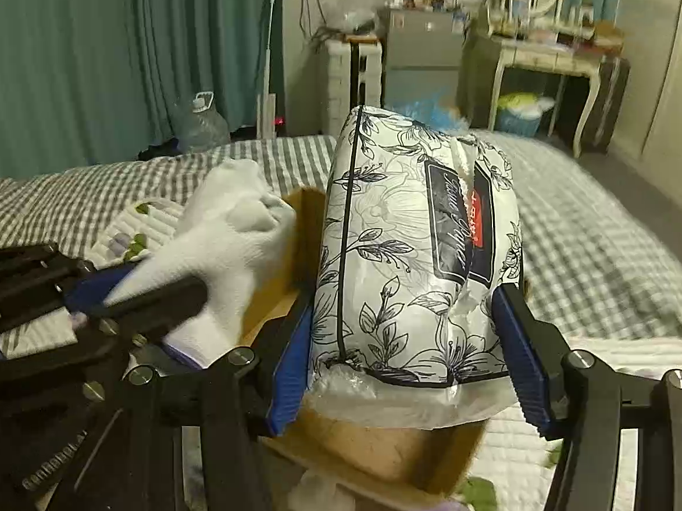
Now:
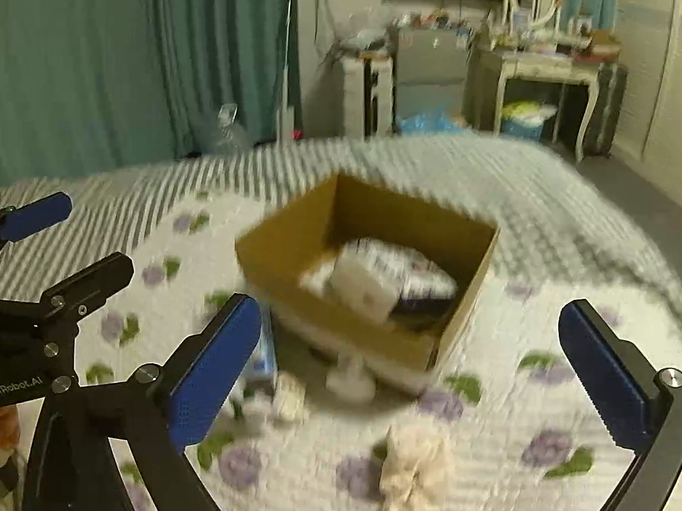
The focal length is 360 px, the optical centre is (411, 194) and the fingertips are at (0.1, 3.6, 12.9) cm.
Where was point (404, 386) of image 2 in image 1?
[396, 510]
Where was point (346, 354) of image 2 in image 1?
[313, 474]
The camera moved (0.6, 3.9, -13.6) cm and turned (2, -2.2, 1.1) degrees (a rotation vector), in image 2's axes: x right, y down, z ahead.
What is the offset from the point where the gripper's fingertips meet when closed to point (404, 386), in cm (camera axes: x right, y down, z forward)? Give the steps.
Match in image 1: (396, 510)
Lens distortion: too large to triangulate
Depth ≈ 30.1 cm
Right of the camera ≈ -0.6 cm
Down from the camera ≈ 18.0 cm
From the fingertips = (right, down, depth) - fingertips = (-0.6, 18.0, 30.1) - (0.1, 3.6, 12.9) = (-0.7, 14.4, 17.2) cm
Would the fingertips close on that exact spot? no
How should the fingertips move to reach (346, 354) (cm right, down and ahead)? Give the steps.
Match in image 1: (313, 474)
Lens distortion: too large to triangulate
Depth ≈ 30.3 cm
Right of the camera ≈ -6.0 cm
Down from the camera ≈ 14.8 cm
From the fingertips = (right, down, depth) - fingertips = (-6.0, 14.8, 30.3) - (0.1, 3.6, 12.9) = (-6.1, 11.2, 17.4) cm
Would the fingertips close on that exact spot? no
